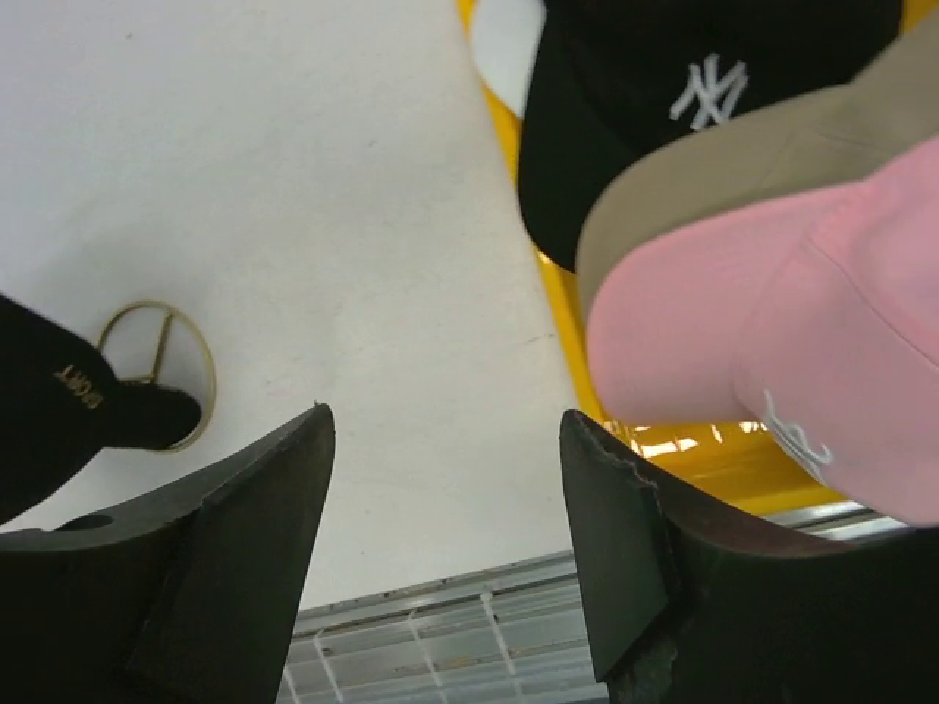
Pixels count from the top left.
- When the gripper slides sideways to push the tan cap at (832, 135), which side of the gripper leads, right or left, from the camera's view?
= right
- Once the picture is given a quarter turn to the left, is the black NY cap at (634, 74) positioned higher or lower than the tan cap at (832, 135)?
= lower
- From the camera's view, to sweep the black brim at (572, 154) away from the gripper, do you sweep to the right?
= yes
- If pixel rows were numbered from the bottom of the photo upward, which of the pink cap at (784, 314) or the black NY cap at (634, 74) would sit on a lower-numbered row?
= the pink cap
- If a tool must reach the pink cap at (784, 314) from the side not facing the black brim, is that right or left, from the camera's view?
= right
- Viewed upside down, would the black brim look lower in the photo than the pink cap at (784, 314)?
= yes
